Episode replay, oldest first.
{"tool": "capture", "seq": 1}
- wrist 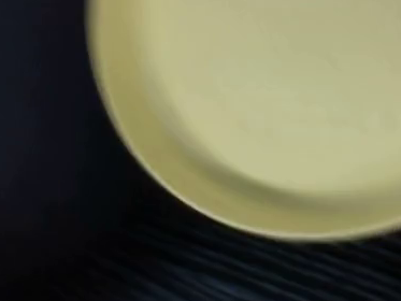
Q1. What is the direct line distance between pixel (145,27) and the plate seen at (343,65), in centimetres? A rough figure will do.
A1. The distance from pixel (145,27) to the plate seen at (343,65) is 9 centimeters.

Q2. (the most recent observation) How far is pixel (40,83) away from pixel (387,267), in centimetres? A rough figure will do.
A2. The Euclidean distance from pixel (40,83) to pixel (387,267) measures 18 centimeters.

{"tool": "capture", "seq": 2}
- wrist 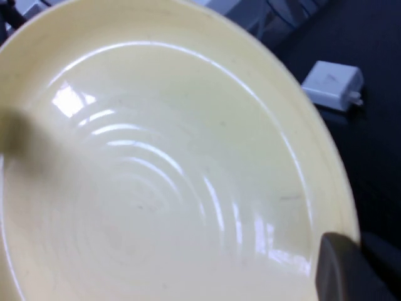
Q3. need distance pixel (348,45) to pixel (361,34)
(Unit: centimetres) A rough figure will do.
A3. Pixel (361,34) lies at a distance from pixel (348,45) of about 2 centimeters.

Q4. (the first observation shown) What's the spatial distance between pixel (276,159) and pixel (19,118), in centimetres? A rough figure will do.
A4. As the crow flies, pixel (276,159) to pixel (19,118) is 13 centimeters.

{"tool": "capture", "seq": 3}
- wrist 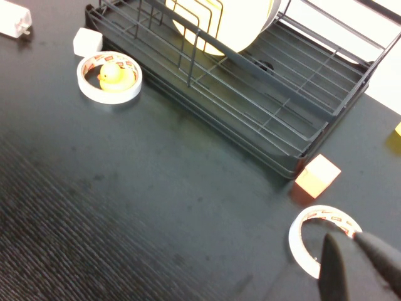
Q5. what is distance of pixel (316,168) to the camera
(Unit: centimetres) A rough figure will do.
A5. The camera sees pixel (316,168) at a depth of 50 centimeters.

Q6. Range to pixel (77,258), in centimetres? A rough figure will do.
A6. The camera sees pixel (77,258) at a depth of 41 centimeters.

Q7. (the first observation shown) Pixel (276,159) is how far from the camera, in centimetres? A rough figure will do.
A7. In camera coordinates, pixel (276,159) has a depth of 24 centimeters.

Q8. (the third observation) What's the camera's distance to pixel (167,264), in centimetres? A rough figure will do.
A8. Measured from the camera, pixel (167,264) is 43 centimeters away.

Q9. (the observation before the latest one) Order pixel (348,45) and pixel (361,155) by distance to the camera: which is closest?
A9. Between pixel (348,45) and pixel (361,155), the lens is nearest to pixel (361,155).

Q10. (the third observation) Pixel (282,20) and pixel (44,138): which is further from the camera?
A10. For pixel (282,20) versus pixel (44,138), the deeper object is pixel (282,20).

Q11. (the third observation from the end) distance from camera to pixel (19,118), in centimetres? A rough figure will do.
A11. The distance from the camera to pixel (19,118) is 31 centimeters.

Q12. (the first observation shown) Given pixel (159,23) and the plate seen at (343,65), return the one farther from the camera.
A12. From the camera's viewpoint, the farther of pixel (159,23) and the plate seen at (343,65) is pixel (159,23).

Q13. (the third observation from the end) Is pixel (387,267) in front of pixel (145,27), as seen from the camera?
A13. Yes.

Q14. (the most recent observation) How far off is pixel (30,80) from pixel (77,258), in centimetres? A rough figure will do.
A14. Straight-line distance, pixel (77,258) to pixel (30,80): 28 centimeters.

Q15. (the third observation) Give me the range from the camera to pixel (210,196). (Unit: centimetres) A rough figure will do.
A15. The depth of pixel (210,196) is 49 centimeters.

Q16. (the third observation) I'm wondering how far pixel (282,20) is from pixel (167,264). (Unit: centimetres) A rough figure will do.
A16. Taking depth into account, pixel (167,264) and pixel (282,20) are 53 centimeters apart.

